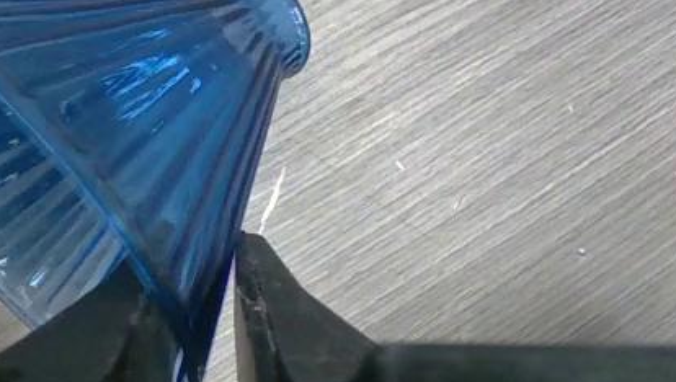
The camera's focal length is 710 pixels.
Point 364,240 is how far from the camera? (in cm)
The depth is 21.3 cm.
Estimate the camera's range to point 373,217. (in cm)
Somewhere near 21.2 cm.
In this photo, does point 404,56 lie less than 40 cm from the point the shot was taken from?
yep
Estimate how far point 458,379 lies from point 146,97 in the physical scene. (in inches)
Around 4.4 in.
